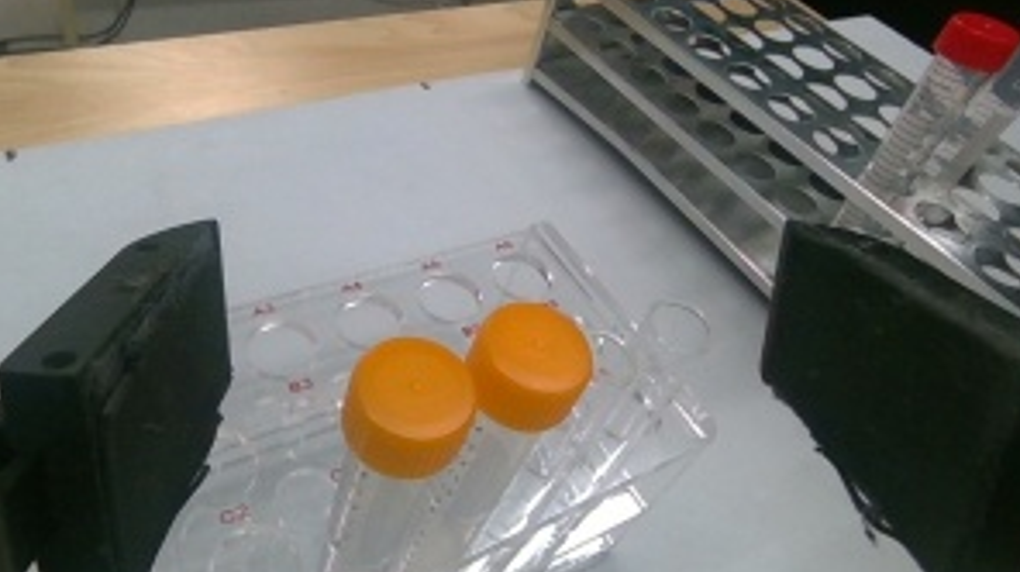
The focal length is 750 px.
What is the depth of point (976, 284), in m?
0.246
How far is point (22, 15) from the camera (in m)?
1.605
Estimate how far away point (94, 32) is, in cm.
156.7
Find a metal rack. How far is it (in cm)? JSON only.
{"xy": [732, 94], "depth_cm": 30.6}
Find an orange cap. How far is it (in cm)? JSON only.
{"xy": [408, 418], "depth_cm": 11.4}
